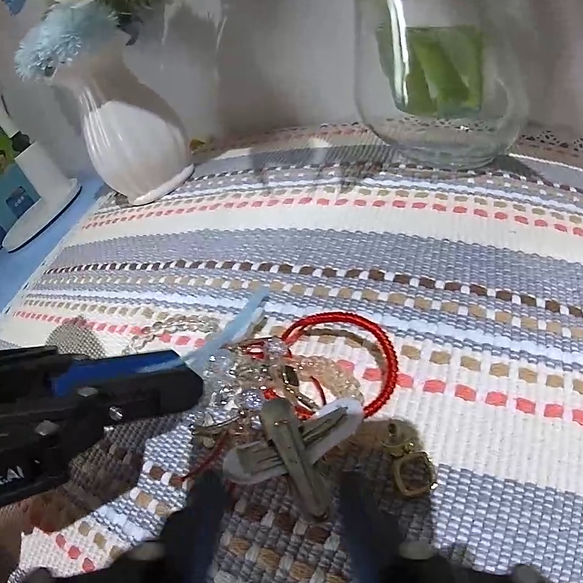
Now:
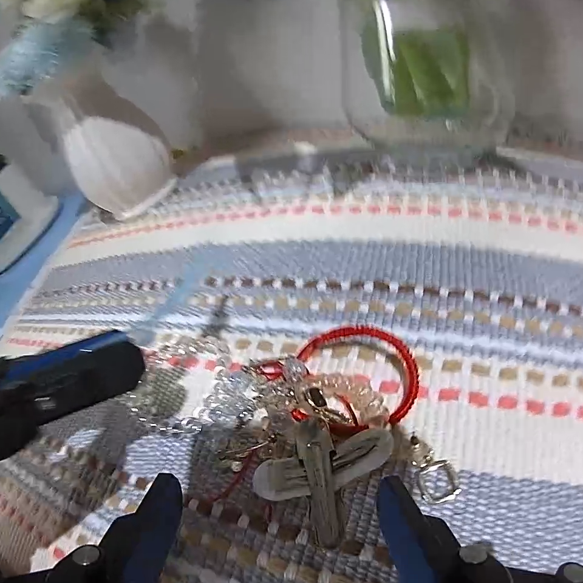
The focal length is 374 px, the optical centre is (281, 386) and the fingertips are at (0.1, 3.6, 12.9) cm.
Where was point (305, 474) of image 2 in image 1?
[277, 455]
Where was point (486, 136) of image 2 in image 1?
[499, 138]
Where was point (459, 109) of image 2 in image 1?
[472, 109]
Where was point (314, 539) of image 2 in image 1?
[280, 522]
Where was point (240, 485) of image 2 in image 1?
[213, 462]
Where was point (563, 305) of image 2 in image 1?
[564, 306]
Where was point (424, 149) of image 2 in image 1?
[435, 149]
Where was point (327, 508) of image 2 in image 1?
[300, 492]
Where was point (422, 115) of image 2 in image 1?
[435, 114]
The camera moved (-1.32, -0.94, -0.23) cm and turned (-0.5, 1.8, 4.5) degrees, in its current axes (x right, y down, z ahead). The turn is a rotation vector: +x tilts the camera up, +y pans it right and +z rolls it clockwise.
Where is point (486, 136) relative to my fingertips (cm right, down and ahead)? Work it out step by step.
In image 1: (499, 138)
Lens distortion: too large to triangulate
Depth ≈ 18.6 cm
Right of the camera ≈ 14.2 cm
Down from the camera ≈ -17.3 cm
From the fingertips = (right, down, depth) - fingertips = (14.2, -17.3, 18.6) - (0.1, 3.6, 12.9) = (14.1, -20.9, 5.7) cm
Between the fingers? no
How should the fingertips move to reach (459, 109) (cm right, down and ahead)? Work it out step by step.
In image 1: (472, 109)
Lens distortion: too large to triangulate
Depth ≈ 17.7 cm
Right of the camera ≈ 11.9 cm
Down from the camera ≈ -18.5 cm
From the fingertips = (right, down, depth) - fingertips = (11.9, -18.5, 17.7) - (0.1, 3.6, 12.9) = (11.8, -22.1, 4.8) cm
Between the fingers? no
